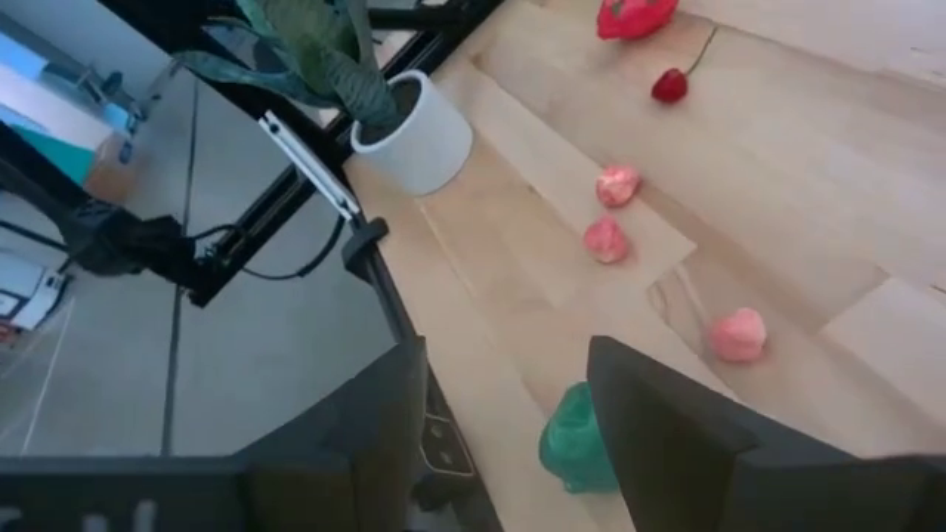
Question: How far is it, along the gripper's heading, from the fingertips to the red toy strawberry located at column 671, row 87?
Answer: 26.8 cm.

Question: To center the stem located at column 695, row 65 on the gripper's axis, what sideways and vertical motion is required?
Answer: 15.5 cm to the right, 7.2 cm up.

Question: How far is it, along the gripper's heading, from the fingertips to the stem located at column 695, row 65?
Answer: 28.4 cm.

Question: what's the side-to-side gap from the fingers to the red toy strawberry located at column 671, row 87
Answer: 13.4 cm to the right.

